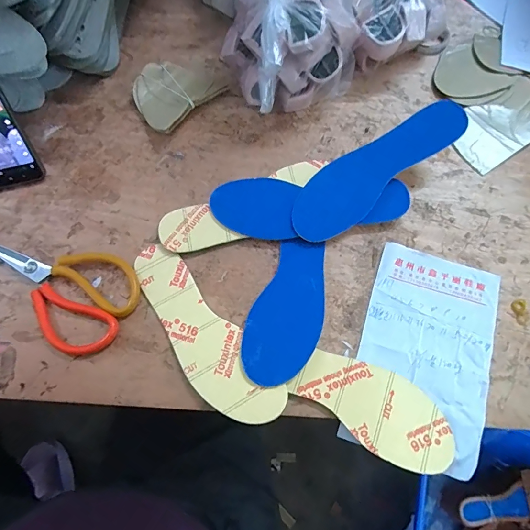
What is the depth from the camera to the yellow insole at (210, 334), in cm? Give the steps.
Edges: (137, 256), (267, 422)
Physical size parallel to the image plane ≈ 21.4 cm
Size in the image = √((267 − 137)² + (422 − 256)²) = 211 px
Focal length ≈ 370 px
Distance from the camera = focal length × physical size ÷ size in the image = 370 × 21.4 ÷ 211 = 37.5 cm
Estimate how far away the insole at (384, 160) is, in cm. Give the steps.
Edges: (297, 235), (454, 102)
Physical size parallel to the image plane ≈ 23.0 cm
Size in the image = √((454 − 297)² + (235 − 102)²) = 206 px
Distance from the camera = focal length × physical size ÷ size in the image = 370 × 23.0 ÷ 206 = 41.3 cm
